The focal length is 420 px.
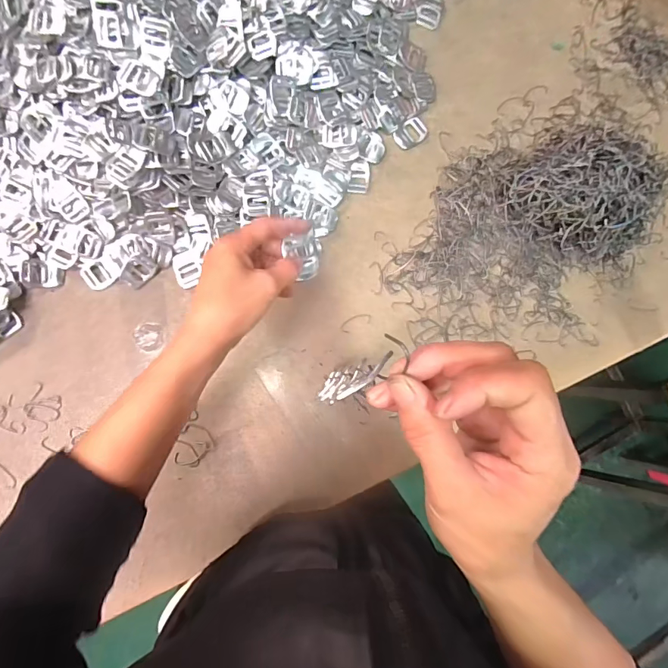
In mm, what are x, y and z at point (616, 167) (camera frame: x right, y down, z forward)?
(284, -167, 448)

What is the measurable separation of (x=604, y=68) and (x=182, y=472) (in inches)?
27.75

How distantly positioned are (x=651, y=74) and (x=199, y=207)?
590 millimetres

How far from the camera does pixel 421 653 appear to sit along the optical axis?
0.178 meters

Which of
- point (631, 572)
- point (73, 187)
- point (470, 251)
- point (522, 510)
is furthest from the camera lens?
point (631, 572)

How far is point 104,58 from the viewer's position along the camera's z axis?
16.18 inches

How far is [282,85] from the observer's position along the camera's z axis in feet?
1.538

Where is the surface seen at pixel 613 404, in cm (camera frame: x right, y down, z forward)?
(85.5, 21.8, 133.8)

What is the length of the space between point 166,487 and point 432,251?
1.291 feet

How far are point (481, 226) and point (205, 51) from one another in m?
0.353

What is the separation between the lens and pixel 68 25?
0.410 m

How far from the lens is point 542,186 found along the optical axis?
478 mm

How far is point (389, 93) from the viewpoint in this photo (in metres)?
0.507

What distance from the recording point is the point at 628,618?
133.9 cm

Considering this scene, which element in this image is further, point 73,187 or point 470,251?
point 470,251

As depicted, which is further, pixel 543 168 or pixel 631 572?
pixel 631 572

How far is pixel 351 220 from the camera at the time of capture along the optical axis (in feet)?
1.631

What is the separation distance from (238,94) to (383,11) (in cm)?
21.5

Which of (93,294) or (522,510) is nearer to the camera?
(522,510)

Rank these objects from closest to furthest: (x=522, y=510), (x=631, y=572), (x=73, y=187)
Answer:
(x=522, y=510) < (x=73, y=187) < (x=631, y=572)

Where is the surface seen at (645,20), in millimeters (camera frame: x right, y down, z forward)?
(393, -397, 570)

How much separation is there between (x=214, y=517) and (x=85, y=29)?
1.658 feet

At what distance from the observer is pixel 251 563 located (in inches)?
14.10
